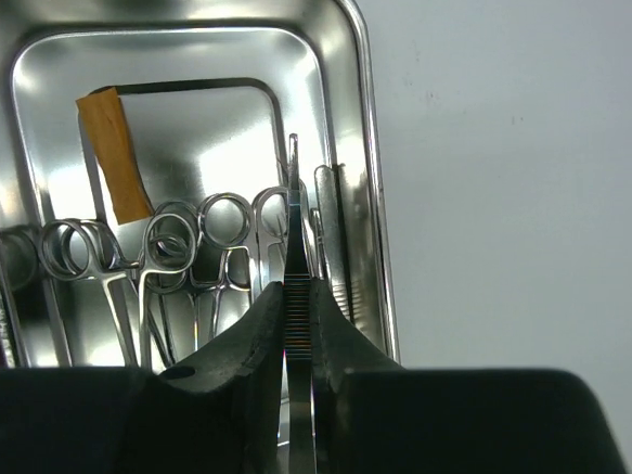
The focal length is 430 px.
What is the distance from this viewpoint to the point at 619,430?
1.040 ft

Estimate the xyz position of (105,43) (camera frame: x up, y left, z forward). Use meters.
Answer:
(0.088, 0.096, 0.193)

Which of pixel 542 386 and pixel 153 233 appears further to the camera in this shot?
pixel 153 233

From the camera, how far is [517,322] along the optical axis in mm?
279

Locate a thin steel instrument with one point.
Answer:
[293, 183]

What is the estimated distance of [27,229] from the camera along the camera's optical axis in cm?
18.9

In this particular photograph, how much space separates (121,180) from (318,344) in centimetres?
14.8

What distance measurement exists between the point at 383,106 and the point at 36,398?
22.8cm

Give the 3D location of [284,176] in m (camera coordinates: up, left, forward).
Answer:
(0.032, 0.016, 0.224)

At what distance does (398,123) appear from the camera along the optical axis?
0.786 ft

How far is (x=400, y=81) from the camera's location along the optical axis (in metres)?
0.237

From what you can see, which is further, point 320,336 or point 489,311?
point 489,311

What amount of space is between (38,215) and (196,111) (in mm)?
87

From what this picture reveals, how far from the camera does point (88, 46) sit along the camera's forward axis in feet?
0.626

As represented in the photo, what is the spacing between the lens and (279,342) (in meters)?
0.101

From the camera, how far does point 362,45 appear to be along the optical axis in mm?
183

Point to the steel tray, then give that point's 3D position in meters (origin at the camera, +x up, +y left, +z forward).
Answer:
(365, 135), at (0.045, -0.022, 0.190)

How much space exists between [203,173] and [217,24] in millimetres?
71

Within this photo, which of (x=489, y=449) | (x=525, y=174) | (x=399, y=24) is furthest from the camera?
(x=525, y=174)
